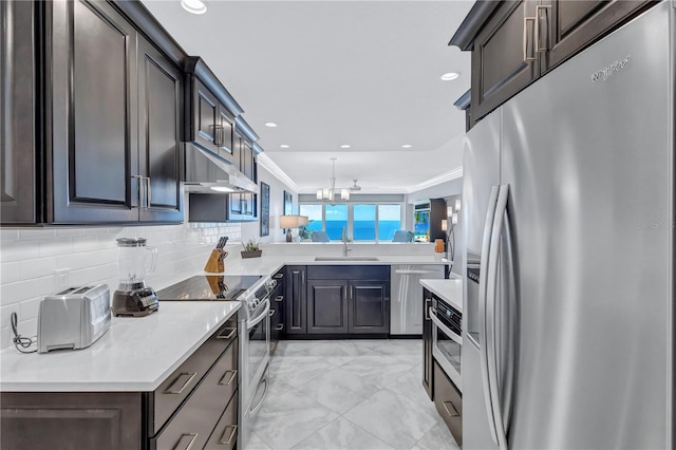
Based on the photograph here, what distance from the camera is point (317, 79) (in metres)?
2.17

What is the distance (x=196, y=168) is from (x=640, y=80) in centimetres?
197

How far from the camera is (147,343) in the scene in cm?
120

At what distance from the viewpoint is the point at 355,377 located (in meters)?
2.82

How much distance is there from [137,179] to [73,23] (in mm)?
598

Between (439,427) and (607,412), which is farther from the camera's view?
(439,427)

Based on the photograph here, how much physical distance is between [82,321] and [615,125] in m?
1.62

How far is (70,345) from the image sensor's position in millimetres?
1112

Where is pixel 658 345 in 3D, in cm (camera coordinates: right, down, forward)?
(57, 21, 57)

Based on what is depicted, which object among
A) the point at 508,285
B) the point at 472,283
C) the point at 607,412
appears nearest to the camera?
the point at 607,412

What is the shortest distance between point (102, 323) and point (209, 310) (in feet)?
1.59

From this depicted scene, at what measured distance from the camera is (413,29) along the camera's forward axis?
162 cm

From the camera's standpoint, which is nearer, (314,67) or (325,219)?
(314,67)

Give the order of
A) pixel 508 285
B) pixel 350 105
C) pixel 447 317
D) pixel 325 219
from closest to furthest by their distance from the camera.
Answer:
pixel 508 285 → pixel 447 317 → pixel 350 105 → pixel 325 219

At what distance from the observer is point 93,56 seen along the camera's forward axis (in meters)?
1.20

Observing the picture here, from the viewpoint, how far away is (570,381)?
29.5 inches

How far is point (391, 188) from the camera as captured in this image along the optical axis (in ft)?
38.9

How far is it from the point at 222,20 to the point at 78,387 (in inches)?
63.1

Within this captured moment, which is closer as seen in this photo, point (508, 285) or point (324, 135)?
point (508, 285)

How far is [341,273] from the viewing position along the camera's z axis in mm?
3697

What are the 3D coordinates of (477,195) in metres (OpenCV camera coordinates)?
(0.54, -0.11, 1.25)

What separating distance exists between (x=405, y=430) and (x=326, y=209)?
1106 cm

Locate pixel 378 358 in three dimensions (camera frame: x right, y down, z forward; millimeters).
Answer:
(409, 1345, 3225)
